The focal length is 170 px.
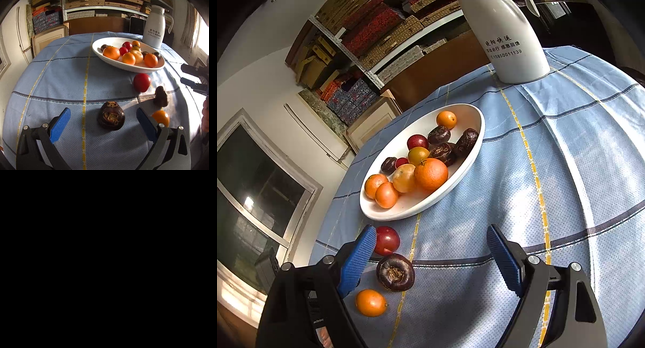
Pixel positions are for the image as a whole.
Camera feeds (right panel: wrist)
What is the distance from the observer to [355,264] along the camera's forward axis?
0.08 meters

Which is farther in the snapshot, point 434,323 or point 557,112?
point 557,112

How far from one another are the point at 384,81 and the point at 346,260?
135.8cm

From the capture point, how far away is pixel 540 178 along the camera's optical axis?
0.15 m

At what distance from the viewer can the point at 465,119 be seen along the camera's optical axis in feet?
0.89

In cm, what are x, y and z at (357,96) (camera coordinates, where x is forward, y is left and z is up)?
(122.8, 67.5, 77.4)

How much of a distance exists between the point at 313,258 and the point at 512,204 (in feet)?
1.70

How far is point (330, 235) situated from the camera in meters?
0.38

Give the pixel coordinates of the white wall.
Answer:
(265, 80)

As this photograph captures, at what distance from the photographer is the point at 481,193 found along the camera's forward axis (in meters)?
0.18

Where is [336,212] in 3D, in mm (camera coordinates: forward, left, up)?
(439, 296, -93)

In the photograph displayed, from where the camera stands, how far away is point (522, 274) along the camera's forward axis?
0.204 feet

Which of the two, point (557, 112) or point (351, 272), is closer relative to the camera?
point (351, 272)

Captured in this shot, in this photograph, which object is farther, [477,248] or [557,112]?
[557,112]

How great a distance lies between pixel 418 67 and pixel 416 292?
122.0 centimetres

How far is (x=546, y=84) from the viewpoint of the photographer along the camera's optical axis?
0.731 feet

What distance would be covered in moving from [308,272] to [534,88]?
1.297 feet

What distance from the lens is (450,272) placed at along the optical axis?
0.481ft

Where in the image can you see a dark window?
(257, 187)
